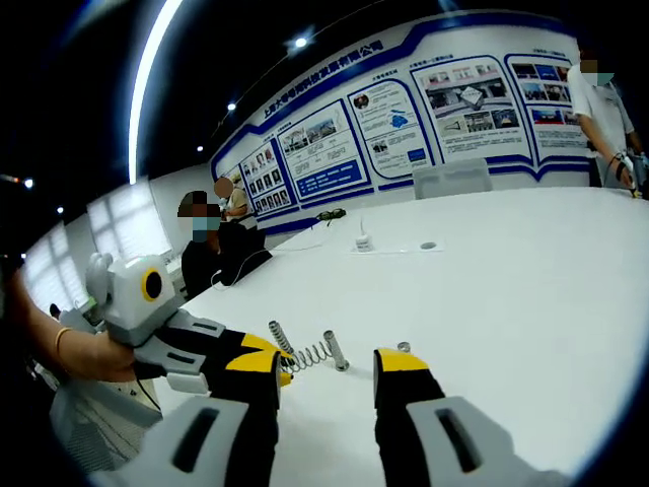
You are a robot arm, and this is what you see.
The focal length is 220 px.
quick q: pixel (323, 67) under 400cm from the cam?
yes
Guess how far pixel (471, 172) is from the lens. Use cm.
about 83.0cm
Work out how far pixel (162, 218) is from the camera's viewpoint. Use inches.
about 134.1in
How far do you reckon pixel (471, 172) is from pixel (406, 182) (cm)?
about 129.3cm
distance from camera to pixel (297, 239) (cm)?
about 98.1cm
